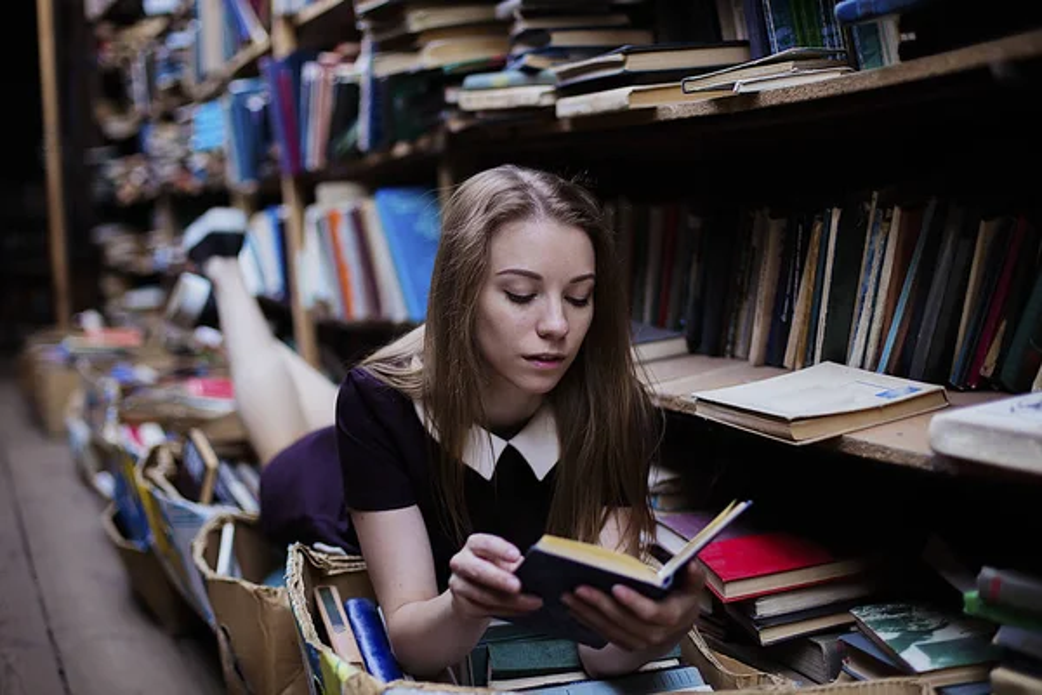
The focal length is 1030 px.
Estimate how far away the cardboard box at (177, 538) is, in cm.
176.7
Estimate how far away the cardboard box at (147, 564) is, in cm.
200.6
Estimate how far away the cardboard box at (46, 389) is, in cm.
377.9
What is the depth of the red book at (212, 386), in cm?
279.3
